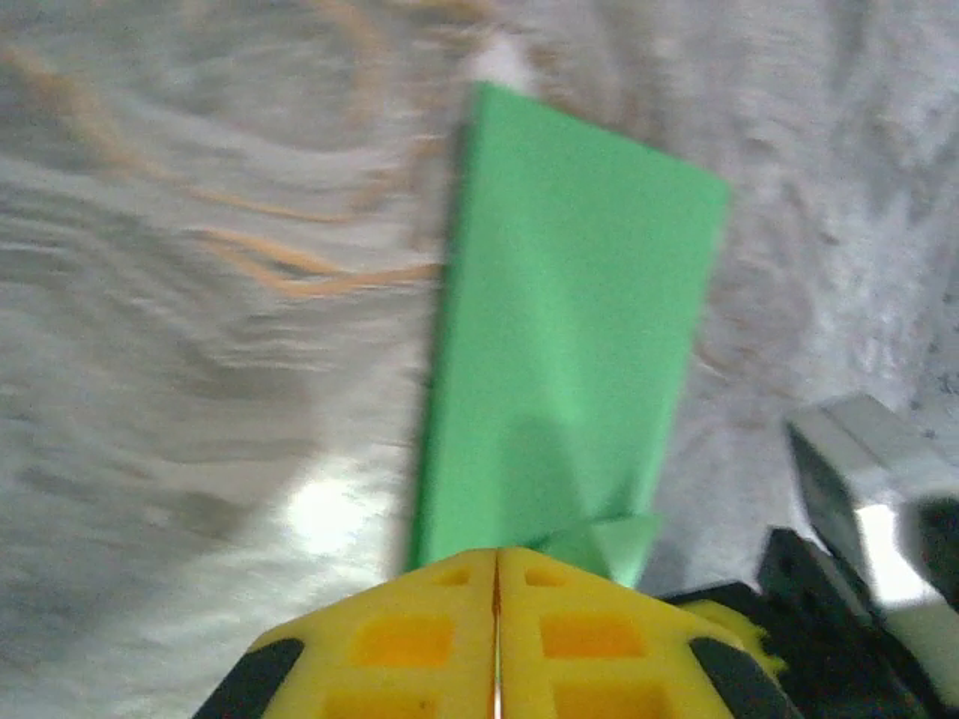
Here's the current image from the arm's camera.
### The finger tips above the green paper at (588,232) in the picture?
No

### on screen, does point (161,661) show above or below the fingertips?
Below

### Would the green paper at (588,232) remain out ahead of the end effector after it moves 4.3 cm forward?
Yes

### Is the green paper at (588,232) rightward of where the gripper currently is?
Yes

